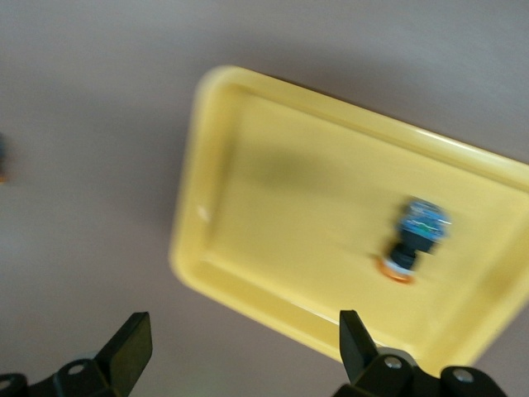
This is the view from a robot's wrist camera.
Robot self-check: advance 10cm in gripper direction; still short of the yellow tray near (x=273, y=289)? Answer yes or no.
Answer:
Yes
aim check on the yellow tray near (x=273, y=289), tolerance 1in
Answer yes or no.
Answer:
No
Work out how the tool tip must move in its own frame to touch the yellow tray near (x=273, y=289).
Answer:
2.1cm right; 7.7cm down; 22.1cm forward
